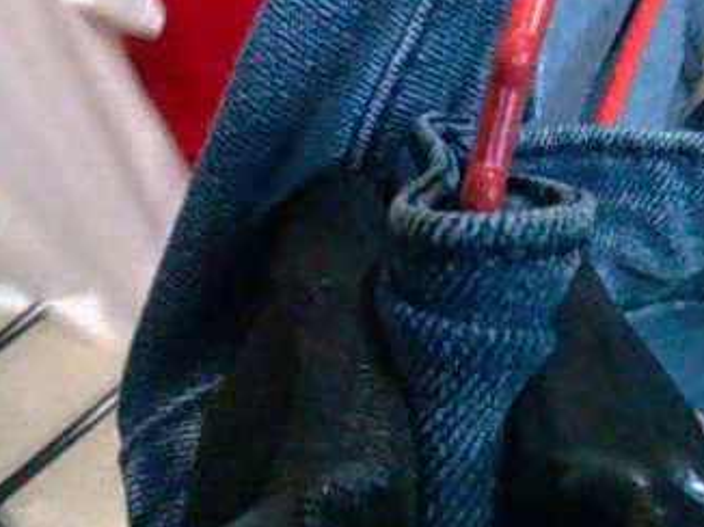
Tell me the distance from the viewpoint to the spot at (x=204, y=309). Round it. Reply in plain English. Answer: Looks like 9 centimeters.
The spot at (x=456, y=525): more than 14 centimeters from the lens or not? Yes or no? Answer: no
Estimate the true distance between the spot at (x=655, y=372) and the spot at (x=204, y=309). Round it. Reply in plain English. Answer: Best guess: 5 centimeters.
Please report the distance between the lens and the spot at (x=655, y=372). Round it. Reply in plain English. Answer: Around 6 centimeters.
How far is the spot at (x=396, y=91) to the spot at (x=74, y=9)? Round it. Reply in plain English. Answer: 40 centimeters
Which of these two is further from the camera: the spot at (x=74, y=9), the spot at (x=134, y=169)? Reply in plain English. Answer: The spot at (x=134, y=169) is more distant.
Depth reading at the spot at (x=396, y=91)? Round it. Reply in plain English. Answer: 9 centimeters or so.
From where this photo was taken, how far away is the spot at (x=413, y=48)? Round it. Reply in plain English. Answer: Around 9 centimeters.
